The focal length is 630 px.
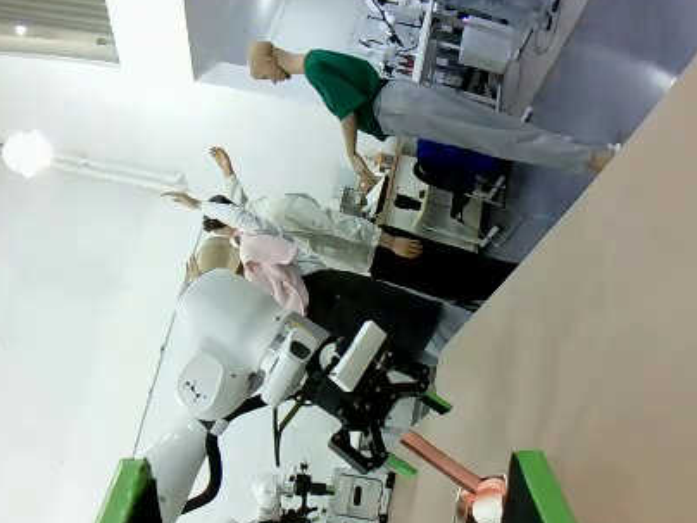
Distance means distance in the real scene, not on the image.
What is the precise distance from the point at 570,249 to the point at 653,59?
2027mm

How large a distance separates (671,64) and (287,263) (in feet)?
5.56

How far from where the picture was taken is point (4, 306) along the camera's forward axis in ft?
12.35

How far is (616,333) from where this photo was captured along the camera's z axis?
0.57 m

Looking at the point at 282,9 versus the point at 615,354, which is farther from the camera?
the point at 282,9

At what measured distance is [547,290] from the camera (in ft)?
2.59

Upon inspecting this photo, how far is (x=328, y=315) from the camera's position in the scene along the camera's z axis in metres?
2.38

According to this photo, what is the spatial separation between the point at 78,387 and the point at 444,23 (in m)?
3.56

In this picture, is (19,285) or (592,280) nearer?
(592,280)

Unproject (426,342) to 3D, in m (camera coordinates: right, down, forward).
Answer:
(0.302, 0.310, 2.377)

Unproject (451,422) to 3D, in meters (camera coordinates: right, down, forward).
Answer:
(0.188, 0.291, 1.106)

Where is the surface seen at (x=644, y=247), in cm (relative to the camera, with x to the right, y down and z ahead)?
(28.6, -1.7, 55.9)

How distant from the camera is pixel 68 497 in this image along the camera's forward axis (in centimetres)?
339.5

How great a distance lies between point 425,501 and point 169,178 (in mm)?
3793

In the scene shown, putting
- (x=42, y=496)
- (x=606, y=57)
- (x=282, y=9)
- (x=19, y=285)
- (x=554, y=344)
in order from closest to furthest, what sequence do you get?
1. (x=554, y=344)
2. (x=606, y=57)
3. (x=42, y=496)
4. (x=19, y=285)
5. (x=282, y=9)

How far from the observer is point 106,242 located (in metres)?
4.18

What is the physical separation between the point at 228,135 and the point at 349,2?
193.1 cm

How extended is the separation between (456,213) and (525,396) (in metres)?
3.57

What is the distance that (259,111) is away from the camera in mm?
4034

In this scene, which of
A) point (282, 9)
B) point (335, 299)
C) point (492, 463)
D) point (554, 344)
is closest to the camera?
point (554, 344)

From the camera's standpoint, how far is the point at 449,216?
4315 mm

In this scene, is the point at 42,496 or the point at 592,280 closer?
the point at 592,280

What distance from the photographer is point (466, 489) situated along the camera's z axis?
0.75 m
